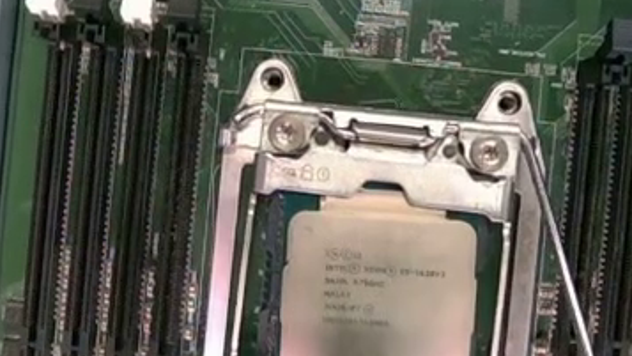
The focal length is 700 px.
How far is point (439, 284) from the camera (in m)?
0.160
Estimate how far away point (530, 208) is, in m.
0.165
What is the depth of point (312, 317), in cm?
16.0
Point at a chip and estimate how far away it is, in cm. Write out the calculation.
Position in the image: (377, 289)
Opposite edges: (283, 283), (475, 302)
Span in pixels = √((475 − 283)² + (302 − 283)²) = 193 px
Real span ≈ 4.4 cm
Depth = focal length × real span / span in pixels = 700 × 4.4 / 193 = 16.0 cm
